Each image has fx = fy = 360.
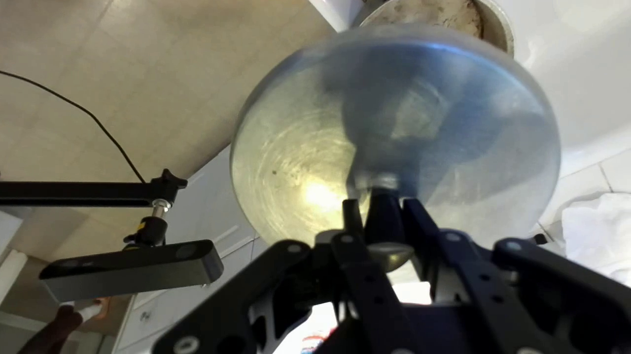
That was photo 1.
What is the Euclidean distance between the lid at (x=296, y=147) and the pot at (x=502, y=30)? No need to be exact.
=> 247 millimeters
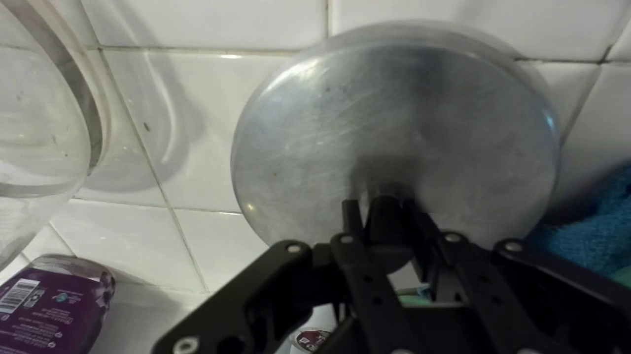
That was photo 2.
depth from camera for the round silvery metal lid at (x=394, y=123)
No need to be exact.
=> 157 millimeters
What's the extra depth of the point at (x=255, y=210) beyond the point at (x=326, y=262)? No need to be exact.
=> 76 millimeters
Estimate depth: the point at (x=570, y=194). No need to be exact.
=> 190 millimeters
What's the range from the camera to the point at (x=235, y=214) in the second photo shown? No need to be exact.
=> 244 millimeters
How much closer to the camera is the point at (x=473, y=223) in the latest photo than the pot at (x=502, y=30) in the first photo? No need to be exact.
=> 123 millimeters
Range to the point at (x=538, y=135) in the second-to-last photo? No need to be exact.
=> 145 millimeters
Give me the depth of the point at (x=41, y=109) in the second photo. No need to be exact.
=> 199 millimeters
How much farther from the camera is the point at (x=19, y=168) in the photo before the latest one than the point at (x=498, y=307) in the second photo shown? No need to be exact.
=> 1614 millimeters
